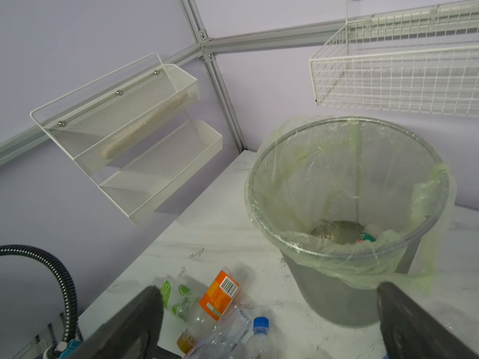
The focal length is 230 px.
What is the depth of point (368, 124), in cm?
39.1
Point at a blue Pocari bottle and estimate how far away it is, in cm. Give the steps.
Pixel: (260, 349)
Endpoints: (245, 345), (273, 345)
Size in the image = 273 - 245 = 28 px
Actual size ≈ 5.2 cm
Distance from the camera = focal length × actual size / size in the image = 230 × 5.2 / 28 = 42.7 cm
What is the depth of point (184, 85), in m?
0.625
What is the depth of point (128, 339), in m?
0.076
